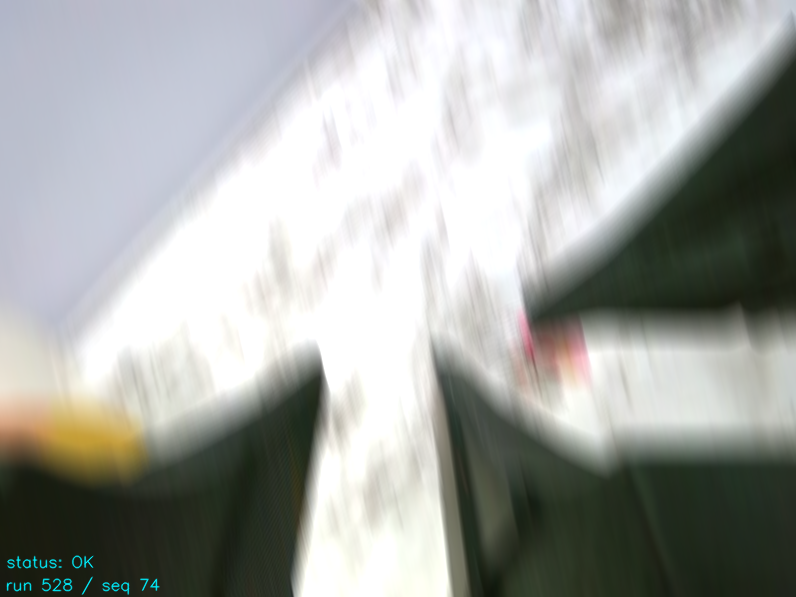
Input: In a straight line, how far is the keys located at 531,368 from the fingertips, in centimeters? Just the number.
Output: 9.2
